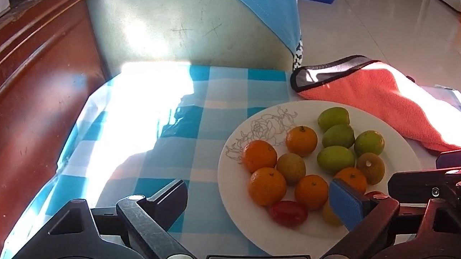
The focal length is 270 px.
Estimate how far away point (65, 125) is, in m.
0.28
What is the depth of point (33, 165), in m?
0.22
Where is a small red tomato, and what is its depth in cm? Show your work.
Position in the image: (287, 213)
Endpoints: (282, 225), (294, 201)
Apparent span = sqrt((294 - 282)**2 + (225 - 201)**2) = 27 px
Real span ~ 2.2 cm
Depth = focal length * real span / apparent span = 270 * 2.2 / 27 = 22.0 cm
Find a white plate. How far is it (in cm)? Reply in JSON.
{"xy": [313, 239], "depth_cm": 19.6}
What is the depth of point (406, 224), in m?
0.08
